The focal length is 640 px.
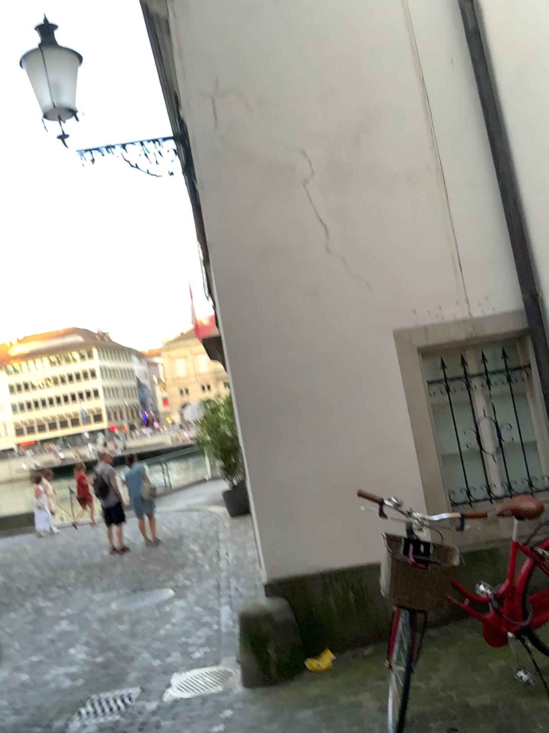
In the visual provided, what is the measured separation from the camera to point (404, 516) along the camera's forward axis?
10.2ft

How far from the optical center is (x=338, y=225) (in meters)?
4.67

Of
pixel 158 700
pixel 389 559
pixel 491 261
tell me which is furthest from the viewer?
pixel 491 261

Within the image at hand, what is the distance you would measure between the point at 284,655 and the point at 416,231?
121 inches

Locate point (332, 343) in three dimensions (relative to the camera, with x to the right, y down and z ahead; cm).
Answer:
(42, -17, 462)

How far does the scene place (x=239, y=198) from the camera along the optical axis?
4.72 meters

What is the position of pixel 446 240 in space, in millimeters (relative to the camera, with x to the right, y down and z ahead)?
(1249, -911, 4639)

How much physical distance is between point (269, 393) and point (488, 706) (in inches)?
91.5

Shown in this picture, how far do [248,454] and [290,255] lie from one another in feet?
4.81

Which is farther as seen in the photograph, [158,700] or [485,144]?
[485,144]

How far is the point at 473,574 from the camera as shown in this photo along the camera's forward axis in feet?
14.5

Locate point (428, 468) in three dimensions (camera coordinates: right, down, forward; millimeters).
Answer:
(1101, 730, 4597)

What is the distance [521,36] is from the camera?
384cm

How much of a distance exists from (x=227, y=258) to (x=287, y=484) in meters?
1.69

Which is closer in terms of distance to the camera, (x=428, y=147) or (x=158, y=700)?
(x=158, y=700)

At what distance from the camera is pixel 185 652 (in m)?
4.85

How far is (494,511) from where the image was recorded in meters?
3.22

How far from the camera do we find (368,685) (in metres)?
3.80

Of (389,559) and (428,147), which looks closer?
(389,559)

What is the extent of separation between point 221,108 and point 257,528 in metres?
3.11

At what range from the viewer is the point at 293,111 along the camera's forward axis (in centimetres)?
476

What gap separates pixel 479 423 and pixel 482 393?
22 centimetres

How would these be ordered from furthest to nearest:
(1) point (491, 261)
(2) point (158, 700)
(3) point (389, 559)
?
(1) point (491, 261), (2) point (158, 700), (3) point (389, 559)
